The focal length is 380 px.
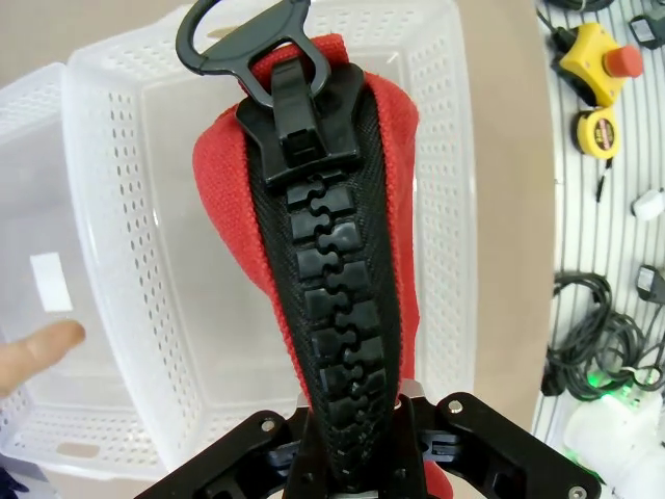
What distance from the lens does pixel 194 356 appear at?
0.281m

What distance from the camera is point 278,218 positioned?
3.06 inches

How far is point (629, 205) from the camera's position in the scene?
16.57 inches

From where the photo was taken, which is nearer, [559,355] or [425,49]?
[425,49]

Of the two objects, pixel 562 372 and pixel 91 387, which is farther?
pixel 562 372

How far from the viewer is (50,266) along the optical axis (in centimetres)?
25.1

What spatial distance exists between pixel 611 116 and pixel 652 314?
0.355 metres

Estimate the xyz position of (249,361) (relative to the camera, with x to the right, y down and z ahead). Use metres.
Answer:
(-0.067, 0.083, 0.284)

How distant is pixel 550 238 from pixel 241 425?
28.1 cm

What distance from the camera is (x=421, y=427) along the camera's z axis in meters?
0.100

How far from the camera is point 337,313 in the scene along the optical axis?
7.5cm

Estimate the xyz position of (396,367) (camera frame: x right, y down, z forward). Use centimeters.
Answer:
(1.4, 2.5, 8.2)

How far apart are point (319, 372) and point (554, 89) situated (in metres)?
0.463

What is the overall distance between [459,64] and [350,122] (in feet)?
0.421

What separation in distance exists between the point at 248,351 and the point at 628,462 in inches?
21.63

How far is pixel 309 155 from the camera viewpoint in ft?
0.247

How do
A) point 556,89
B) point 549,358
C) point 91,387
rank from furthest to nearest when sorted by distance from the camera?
point 549,358 → point 556,89 → point 91,387

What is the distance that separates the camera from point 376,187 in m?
0.079

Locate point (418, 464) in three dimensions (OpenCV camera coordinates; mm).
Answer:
(20, 49, 78)

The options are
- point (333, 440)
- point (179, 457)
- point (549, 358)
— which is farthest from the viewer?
point (549, 358)

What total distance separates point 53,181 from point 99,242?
0.109 meters

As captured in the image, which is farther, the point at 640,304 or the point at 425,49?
the point at 640,304

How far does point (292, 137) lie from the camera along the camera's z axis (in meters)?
0.075
